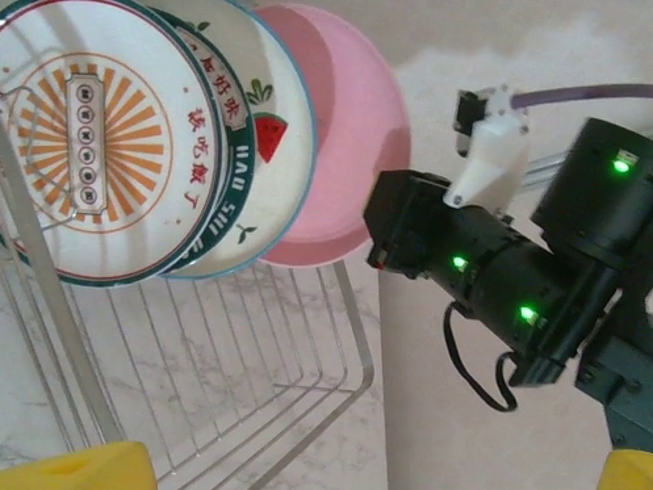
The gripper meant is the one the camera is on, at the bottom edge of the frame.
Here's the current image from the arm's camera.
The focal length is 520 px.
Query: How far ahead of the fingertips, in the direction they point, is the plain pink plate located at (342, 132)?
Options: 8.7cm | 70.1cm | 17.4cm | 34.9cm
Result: 34.9cm
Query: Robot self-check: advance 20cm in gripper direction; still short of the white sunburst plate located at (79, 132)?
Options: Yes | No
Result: Yes
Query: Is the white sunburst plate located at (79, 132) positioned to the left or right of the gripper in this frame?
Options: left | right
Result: left
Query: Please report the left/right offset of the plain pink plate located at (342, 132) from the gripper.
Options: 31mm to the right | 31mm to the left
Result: 31mm to the left
